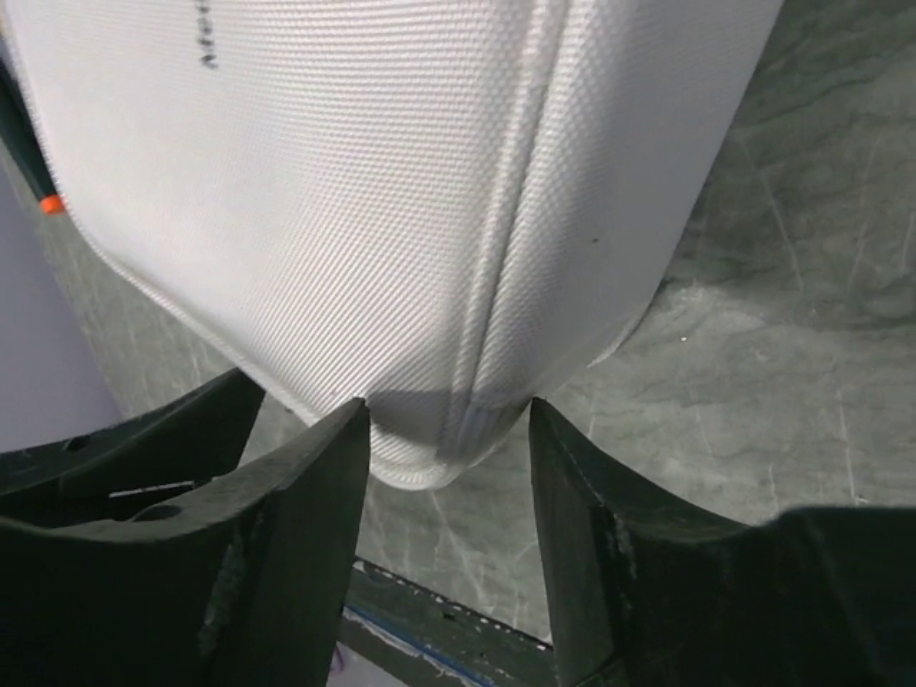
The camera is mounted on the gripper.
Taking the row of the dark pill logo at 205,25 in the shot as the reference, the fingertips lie below it.
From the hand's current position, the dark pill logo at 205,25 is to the left.
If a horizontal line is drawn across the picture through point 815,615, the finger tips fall above it.
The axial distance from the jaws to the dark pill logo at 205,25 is 2.2 in.
